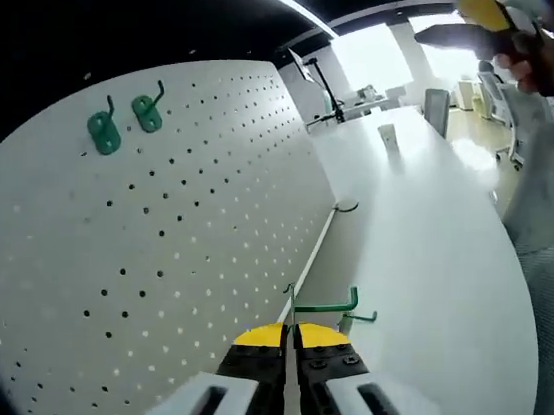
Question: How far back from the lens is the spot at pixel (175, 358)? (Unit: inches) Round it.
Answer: About 6 in.

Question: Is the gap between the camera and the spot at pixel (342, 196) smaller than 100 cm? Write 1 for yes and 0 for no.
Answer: 1

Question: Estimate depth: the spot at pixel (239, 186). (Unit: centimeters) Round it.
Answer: Looks like 26 cm.

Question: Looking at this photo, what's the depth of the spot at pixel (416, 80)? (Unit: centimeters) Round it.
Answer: Somewhere near 342 cm.

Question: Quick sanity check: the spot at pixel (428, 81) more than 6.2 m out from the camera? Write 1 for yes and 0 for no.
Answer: 0

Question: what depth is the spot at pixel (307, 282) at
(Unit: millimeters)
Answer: Looks like 329 mm.

